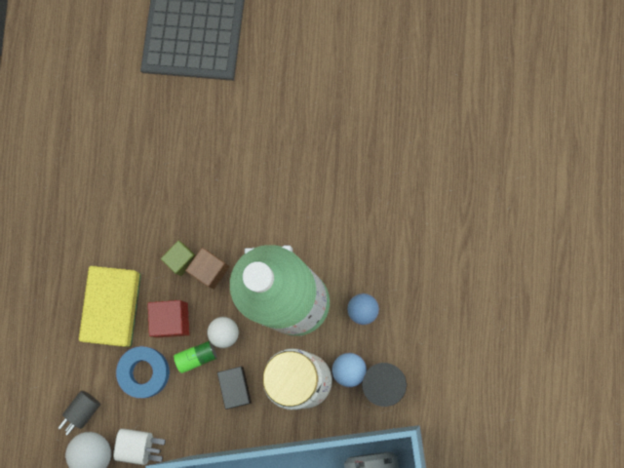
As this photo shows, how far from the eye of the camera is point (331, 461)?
138.9cm

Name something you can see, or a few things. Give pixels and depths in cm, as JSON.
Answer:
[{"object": "plug", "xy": [136, 447], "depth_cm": 139.1}, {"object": "block", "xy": [178, 257], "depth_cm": 141.9}]

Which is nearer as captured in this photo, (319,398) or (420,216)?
(319,398)

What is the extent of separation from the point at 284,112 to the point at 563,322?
0.460 m

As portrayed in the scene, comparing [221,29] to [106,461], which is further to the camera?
[221,29]

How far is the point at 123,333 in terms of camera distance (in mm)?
1421

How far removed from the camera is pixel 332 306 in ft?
4.665

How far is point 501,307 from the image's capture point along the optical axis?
4.581ft

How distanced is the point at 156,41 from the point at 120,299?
0.357 metres

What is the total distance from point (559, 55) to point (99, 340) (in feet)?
2.339

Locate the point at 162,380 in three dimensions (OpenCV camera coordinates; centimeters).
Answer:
(-19.5, 19.1, 141.4)

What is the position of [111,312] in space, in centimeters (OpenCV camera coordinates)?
(-26.3, 10.3, 142.7)

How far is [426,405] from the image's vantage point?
1389 mm

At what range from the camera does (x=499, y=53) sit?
1.446 metres

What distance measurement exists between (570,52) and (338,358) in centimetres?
50.7

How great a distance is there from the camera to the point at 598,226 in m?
1.397

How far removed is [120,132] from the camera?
58.72 inches

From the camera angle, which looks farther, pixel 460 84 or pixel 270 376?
pixel 460 84
